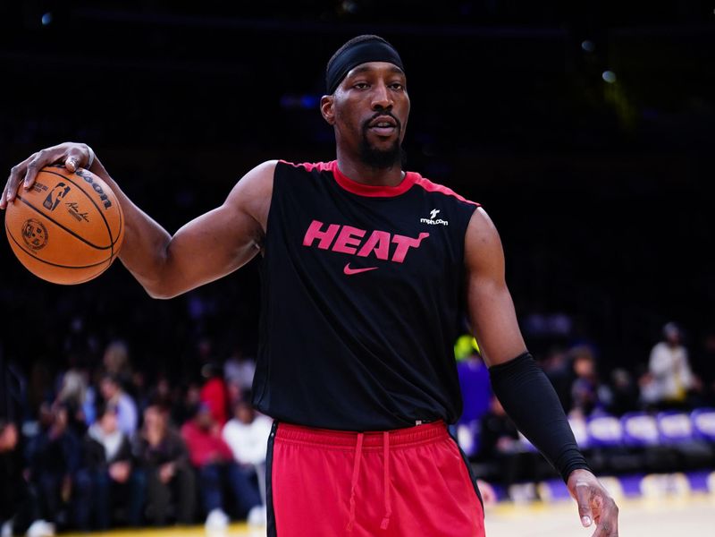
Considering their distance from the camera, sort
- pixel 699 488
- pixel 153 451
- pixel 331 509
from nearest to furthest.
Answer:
pixel 331 509 < pixel 153 451 < pixel 699 488

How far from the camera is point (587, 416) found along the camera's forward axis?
12.8 m

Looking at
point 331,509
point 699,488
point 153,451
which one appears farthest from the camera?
point 699,488

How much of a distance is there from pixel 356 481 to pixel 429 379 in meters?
0.36

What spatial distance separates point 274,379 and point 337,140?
77 centimetres

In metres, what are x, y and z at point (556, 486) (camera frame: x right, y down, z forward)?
(2.26, 2.48, 12.49)

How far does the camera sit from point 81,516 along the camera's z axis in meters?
9.84

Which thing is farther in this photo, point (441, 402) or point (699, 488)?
point (699, 488)

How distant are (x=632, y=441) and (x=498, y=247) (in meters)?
10.2

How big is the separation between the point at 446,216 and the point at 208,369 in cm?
1040

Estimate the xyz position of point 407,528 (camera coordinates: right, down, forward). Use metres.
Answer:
(0.13, 0.69, 2.92)

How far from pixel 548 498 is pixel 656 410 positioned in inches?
81.8

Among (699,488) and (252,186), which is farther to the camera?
(699,488)

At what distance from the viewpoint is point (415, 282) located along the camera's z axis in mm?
3053

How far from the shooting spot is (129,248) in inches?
130

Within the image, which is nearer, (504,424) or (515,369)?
(515,369)

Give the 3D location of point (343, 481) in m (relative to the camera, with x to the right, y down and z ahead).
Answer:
(-0.04, 0.57, 2.94)

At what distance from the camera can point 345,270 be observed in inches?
120

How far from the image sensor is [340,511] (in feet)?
9.57

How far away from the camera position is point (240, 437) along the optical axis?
10.6 metres

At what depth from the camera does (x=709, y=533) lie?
359 inches

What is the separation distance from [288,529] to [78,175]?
3.82ft

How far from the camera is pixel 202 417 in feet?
35.1
